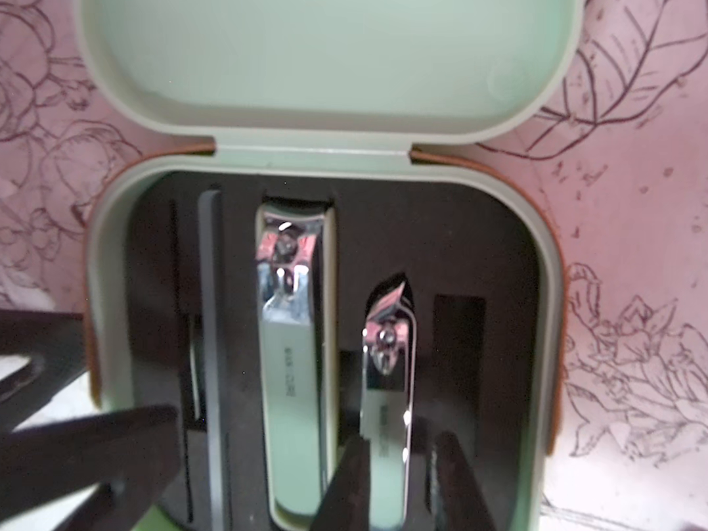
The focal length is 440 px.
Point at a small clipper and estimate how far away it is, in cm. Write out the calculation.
Pixel: (391, 309)
Edges: (361, 403), (411, 405)
Apparent span = √((411 - 361)² + (405 - 403)²) = 50 px
Physical span ≈ 1.2 cm
Depth = focal length · physical span / apparent span = 440 · 1.2 / 50 = 10.6 cm
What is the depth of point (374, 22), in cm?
10.0
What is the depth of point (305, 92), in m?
0.103
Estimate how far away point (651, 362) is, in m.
0.114
